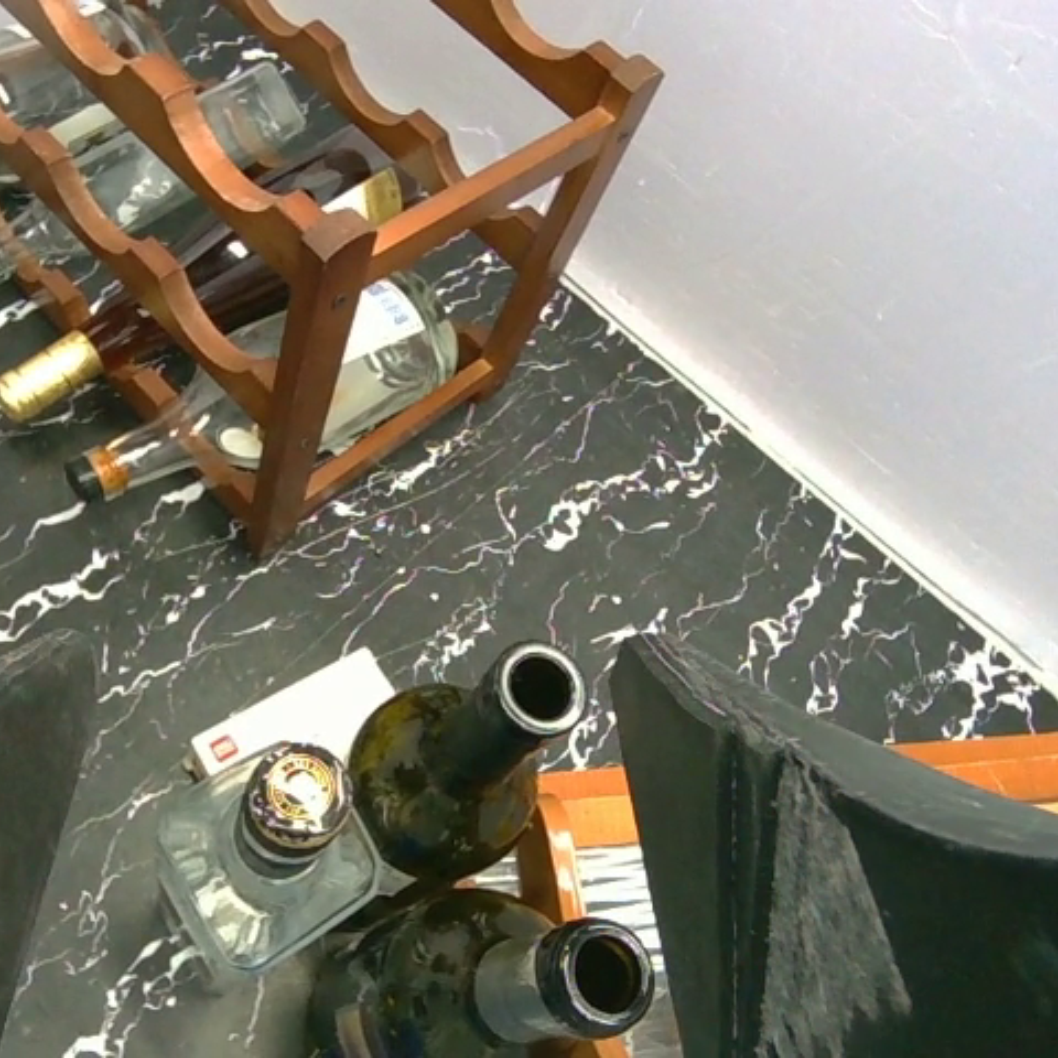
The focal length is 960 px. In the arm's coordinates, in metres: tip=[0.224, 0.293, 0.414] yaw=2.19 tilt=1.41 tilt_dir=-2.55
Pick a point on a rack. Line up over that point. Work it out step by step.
Rack: pixel (331, 252)
Where the gripper would land: (283, 836)
Error right in the picture ≈ 0.006 m
Error up in the picture ≈ 0.222 m
Picture right, in the arm's axes = (cos(yaw), sin(yaw)) = (cos(2.19), sin(2.19)) = (-0.580, 0.814)
Picture up, in the arm's axes = (-sin(yaw), cos(yaw)) = (-0.814, -0.580)
Move = error right · picture right + error up · picture up = 0.006 · (-0.580, 0.814) + 0.222 · (-0.814, -0.580) = (-0.184, -0.124) m
Target = tip + move = (0.224, 0.293) + (-0.184, -0.124) = (0.040, 0.169) m
Distance to move = √((-0.184)² + (-0.124)²) = 0.222 m
Lined up to begin with (within 0.02 m)? 0.222 ≥ 0.02, so no
